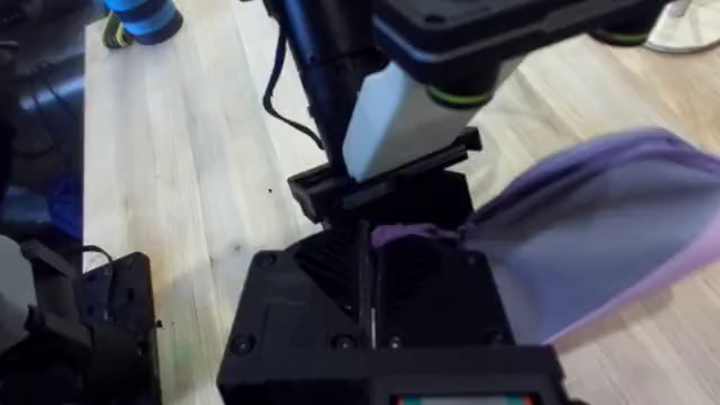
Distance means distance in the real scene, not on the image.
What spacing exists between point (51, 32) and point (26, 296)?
133.5 centimetres

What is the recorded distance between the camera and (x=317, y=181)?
0.727ft

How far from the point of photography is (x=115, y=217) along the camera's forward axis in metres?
0.442

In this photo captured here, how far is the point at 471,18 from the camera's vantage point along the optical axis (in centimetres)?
9.1

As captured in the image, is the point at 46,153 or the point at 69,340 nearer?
the point at 69,340

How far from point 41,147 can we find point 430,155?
1.562 meters

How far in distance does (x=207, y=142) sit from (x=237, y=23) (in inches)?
8.18

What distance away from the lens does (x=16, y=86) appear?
1.106 metres

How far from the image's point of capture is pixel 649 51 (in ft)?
1.392

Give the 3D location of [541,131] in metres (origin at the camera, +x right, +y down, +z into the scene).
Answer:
(0.172, -0.064, 0.401)

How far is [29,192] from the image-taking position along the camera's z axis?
3.798 ft

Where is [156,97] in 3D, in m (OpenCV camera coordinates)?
(-0.266, -0.127, 0.526)

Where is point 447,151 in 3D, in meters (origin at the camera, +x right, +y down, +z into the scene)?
(0.044, -0.024, 0.220)

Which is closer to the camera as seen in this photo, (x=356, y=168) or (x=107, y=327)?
(x=356, y=168)

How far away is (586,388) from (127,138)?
532mm

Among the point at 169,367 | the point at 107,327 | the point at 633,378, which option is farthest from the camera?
the point at 169,367

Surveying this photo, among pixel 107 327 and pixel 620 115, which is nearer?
pixel 107 327

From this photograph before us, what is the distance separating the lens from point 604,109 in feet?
1.311

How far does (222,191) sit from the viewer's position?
434 millimetres

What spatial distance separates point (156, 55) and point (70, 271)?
1.270 feet

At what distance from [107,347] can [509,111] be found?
40.8 cm

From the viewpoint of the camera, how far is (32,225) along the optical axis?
44.56 inches

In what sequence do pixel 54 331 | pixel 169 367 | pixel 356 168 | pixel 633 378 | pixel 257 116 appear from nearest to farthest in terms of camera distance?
pixel 356 168 < pixel 54 331 < pixel 633 378 < pixel 169 367 < pixel 257 116
